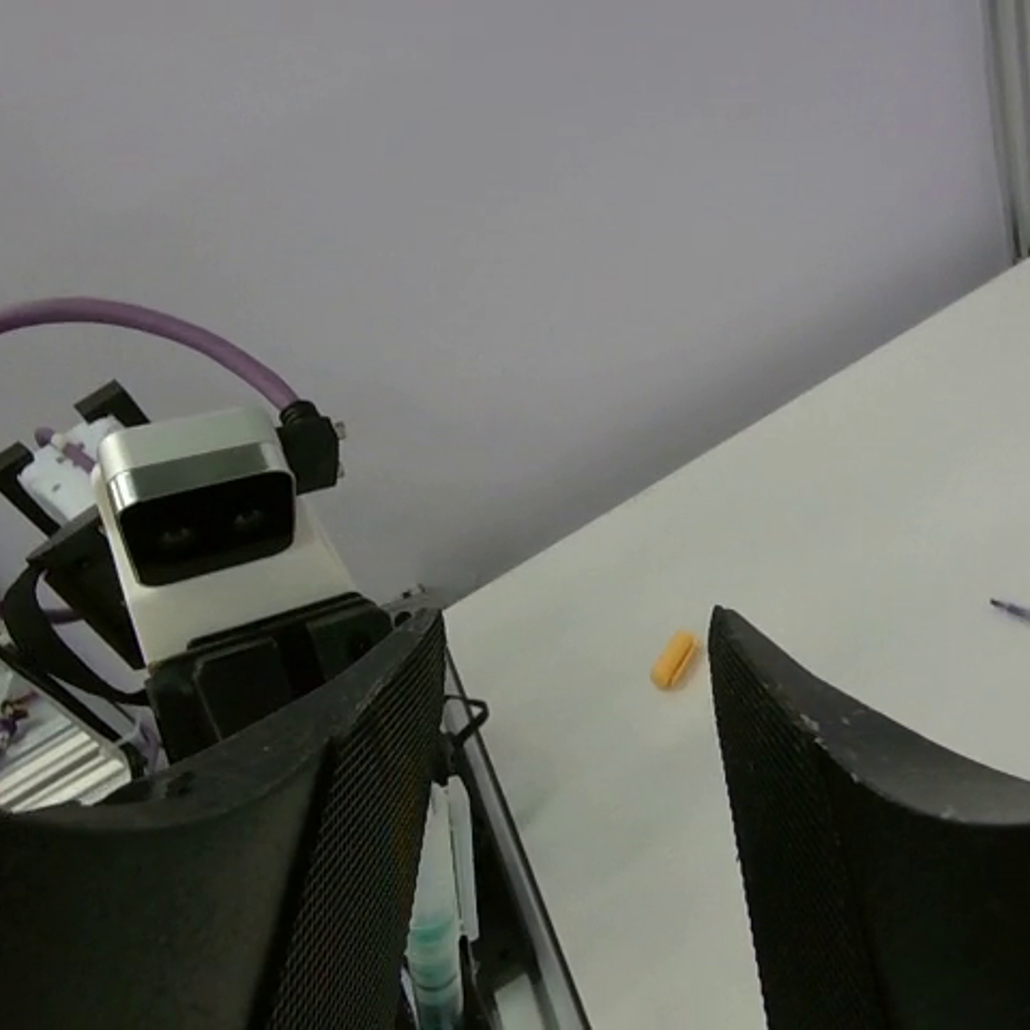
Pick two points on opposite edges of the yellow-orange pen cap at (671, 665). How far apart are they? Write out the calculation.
Physical span ≈ 4.4 cm
Edges: (659, 684), (692, 634)
Span in pixels = √((692 − 659)² + (684 − 634)²) = 60 px
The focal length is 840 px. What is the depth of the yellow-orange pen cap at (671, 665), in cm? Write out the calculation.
Depth = focal length × physical span / span in pixels = 840 × 4.4 / 60 = 61.6 cm
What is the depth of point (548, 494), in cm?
82.1
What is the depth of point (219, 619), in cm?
22.0
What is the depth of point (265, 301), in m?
0.65
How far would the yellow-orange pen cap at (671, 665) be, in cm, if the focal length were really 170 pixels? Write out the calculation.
Depth = focal length × physical span / span in pixels = 170 × 4.4 / 60 = 12.5 cm
